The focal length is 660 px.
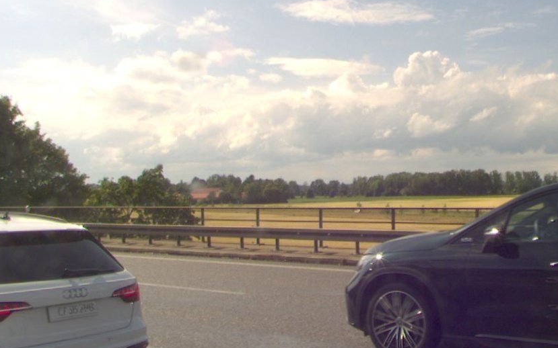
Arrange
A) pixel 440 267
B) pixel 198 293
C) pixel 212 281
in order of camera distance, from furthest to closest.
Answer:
pixel 212 281, pixel 198 293, pixel 440 267

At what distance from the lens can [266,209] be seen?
1982cm

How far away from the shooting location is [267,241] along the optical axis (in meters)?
19.9

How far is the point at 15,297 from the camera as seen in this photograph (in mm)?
4439

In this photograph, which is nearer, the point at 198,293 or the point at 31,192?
the point at 198,293

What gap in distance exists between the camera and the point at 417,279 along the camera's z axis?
6249mm

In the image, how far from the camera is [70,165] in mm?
42400

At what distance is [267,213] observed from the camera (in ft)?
65.1

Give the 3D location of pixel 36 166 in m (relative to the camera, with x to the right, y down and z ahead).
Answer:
(-13.94, -0.35, 40.28)

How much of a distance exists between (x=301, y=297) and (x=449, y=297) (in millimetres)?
4807

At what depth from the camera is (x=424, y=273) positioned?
5.86 m

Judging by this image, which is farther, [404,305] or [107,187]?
[107,187]

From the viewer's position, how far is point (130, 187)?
38.2 metres

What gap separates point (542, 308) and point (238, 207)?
51.7 ft

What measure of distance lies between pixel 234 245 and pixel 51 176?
81.0 ft

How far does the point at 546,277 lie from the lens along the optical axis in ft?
17.0

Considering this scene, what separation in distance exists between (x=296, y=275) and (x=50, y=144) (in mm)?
32214

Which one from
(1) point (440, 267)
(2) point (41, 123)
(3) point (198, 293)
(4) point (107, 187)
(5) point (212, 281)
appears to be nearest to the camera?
(1) point (440, 267)

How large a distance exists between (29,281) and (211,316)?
14.9ft

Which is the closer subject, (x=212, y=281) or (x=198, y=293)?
(x=198, y=293)

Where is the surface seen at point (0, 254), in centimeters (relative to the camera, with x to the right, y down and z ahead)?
(-206, 59, 519)

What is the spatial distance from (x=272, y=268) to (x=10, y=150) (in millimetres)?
28224

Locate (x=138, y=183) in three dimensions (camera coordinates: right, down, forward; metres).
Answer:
(-7.73, 0.54, 38.29)
